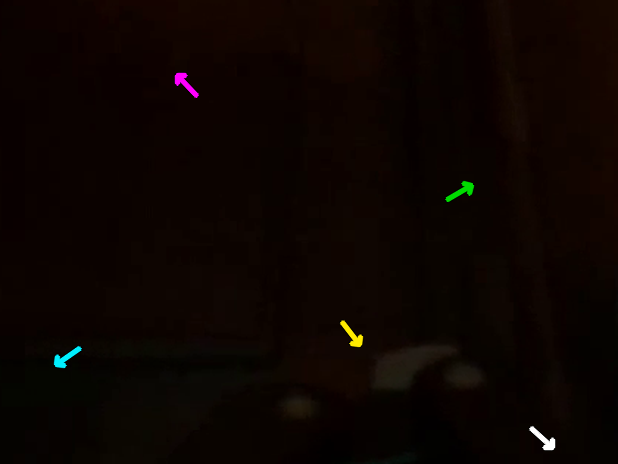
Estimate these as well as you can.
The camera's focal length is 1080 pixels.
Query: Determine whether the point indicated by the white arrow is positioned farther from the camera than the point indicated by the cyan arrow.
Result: No.
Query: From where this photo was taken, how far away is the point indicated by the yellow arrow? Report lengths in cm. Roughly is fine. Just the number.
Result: 17
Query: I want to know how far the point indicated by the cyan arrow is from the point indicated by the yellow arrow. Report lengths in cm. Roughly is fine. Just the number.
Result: 5
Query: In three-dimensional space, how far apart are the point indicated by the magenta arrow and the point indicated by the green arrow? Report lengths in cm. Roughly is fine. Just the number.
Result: 6
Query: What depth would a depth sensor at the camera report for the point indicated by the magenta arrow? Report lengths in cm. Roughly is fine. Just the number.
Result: 22
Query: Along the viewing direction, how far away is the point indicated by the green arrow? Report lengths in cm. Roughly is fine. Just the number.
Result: 20
